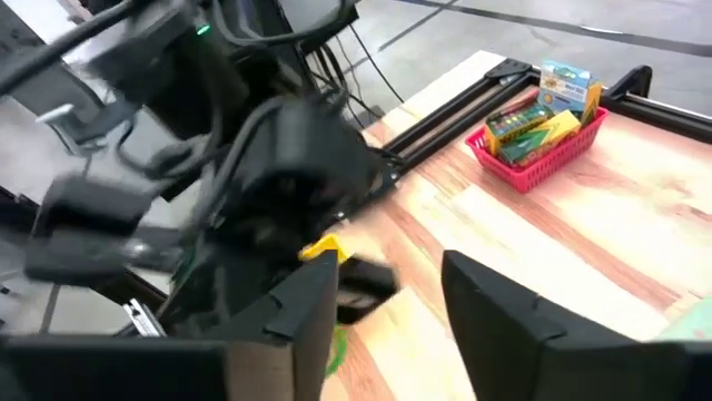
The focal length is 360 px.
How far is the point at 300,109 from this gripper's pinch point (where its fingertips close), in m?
0.099

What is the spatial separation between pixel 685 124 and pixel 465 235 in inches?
12.35

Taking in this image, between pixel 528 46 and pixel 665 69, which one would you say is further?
pixel 528 46

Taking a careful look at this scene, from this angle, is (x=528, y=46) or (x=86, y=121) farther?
(x=86, y=121)

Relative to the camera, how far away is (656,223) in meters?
0.408

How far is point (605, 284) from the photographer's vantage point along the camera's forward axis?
15.25 inches

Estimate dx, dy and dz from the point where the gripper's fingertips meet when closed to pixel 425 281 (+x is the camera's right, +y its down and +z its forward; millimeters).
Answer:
(80, 84, 365)

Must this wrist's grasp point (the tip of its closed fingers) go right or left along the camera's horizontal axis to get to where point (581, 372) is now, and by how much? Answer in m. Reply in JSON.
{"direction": "right", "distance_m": 0.020}

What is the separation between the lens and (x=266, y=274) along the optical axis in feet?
0.607

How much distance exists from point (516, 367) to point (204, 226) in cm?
15.3

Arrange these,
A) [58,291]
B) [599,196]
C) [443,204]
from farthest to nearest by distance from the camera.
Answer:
[58,291]
[443,204]
[599,196]

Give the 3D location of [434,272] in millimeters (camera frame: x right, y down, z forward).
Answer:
(103, 91, 477)

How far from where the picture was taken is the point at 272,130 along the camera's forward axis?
17.6 centimetres

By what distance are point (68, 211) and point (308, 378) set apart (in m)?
0.150

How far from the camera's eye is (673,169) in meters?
0.441

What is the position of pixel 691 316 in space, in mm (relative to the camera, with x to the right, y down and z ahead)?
(318, 108, 341)

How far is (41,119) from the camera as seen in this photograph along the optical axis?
7.907 ft

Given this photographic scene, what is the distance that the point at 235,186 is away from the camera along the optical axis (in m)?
0.181

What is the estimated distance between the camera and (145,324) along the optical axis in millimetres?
505

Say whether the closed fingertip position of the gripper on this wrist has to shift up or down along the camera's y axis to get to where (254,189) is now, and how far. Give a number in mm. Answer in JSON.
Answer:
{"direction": "up", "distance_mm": 25}

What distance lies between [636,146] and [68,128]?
10.538 feet

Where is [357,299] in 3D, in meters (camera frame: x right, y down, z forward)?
(0.001, 0.061, 0.230)

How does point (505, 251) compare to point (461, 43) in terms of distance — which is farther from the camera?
point (461, 43)

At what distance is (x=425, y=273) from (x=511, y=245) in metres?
0.115

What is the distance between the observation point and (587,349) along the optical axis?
0.160ft

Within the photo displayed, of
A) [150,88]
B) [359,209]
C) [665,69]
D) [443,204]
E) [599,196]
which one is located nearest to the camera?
[150,88]

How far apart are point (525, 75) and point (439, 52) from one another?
2219 millimetres
